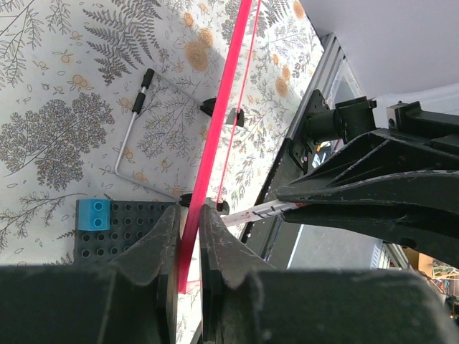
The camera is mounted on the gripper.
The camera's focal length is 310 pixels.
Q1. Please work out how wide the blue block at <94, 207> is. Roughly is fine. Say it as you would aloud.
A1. three centimetres

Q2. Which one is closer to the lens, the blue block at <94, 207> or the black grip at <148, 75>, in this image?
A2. the blue block

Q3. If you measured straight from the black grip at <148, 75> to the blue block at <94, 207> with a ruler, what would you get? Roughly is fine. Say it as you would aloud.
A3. nineteen centimetres

